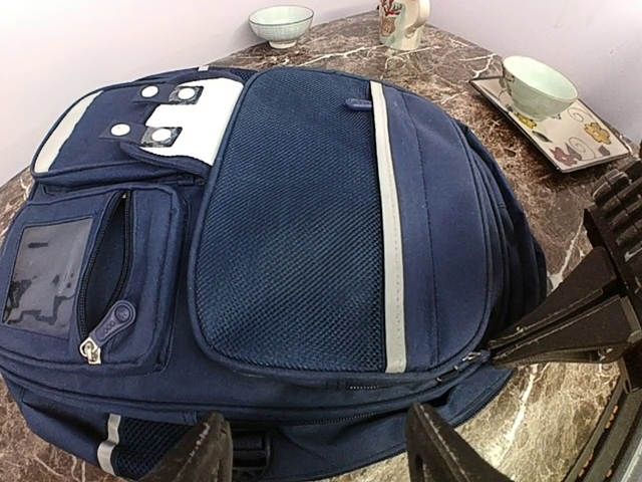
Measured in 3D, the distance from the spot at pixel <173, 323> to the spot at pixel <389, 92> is nine inches.
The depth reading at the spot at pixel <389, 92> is ten inches.
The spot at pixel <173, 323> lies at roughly six inches from the camera.
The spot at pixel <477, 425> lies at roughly eight inches from the camera.
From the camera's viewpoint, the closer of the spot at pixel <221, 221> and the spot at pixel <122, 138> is the spot at pixel <221, 221>.
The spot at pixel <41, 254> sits seven inches from the camera.
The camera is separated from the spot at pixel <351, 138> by eight inches.
